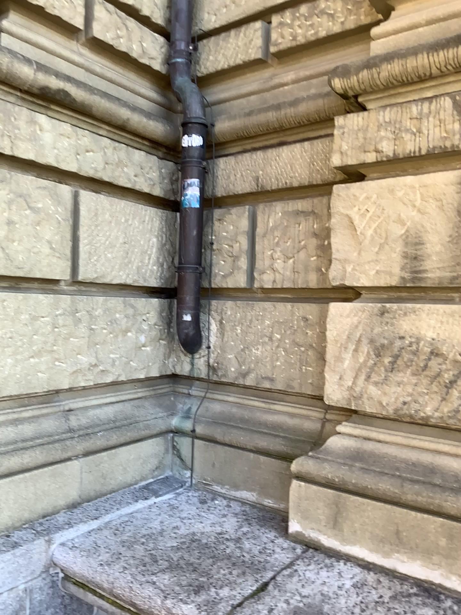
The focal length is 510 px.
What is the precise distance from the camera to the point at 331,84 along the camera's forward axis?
221 cm

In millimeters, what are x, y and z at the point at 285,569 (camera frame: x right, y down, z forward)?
(209, 998, 1889)

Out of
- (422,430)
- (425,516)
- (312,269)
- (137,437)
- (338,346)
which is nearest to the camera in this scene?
(425,516)

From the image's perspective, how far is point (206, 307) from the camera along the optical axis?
2.84 m

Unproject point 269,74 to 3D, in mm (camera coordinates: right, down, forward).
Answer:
(216, -1244, 2793)

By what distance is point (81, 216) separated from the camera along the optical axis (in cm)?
243

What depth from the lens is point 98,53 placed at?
8.77ft

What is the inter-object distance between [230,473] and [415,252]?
143 cm

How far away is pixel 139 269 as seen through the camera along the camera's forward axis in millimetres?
2746

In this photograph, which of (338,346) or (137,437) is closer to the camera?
(338,346)

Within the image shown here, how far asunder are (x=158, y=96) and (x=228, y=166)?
0.66m

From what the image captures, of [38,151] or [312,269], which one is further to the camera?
[312,269]

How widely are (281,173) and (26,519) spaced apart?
6.47 ft

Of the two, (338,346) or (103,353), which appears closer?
(338,346)

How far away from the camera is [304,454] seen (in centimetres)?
233

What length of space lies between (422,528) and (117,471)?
1415 mm

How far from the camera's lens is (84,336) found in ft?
8.00

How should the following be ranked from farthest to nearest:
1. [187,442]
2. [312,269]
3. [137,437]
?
[187,442] → [137,437] → [312,269]

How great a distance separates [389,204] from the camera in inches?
81.3

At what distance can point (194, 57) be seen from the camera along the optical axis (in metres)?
3.05

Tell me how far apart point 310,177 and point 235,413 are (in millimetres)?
1271

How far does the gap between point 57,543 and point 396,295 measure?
173 centimetres

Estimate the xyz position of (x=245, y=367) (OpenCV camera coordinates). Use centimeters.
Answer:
(8, 35, 269)
